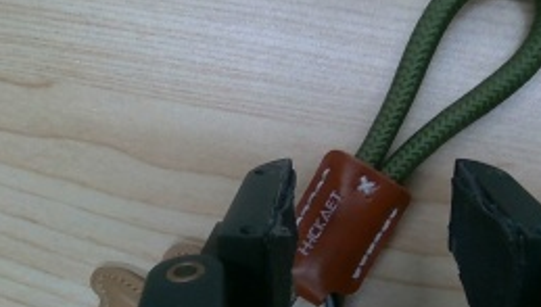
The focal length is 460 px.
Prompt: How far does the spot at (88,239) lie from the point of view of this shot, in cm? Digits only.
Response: 15

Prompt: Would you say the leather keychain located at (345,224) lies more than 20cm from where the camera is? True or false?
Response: False.

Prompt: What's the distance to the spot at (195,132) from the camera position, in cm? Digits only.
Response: 14

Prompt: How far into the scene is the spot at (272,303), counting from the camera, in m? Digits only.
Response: 0.07

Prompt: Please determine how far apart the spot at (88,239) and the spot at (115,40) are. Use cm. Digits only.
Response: 6

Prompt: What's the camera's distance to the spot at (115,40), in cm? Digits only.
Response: 15

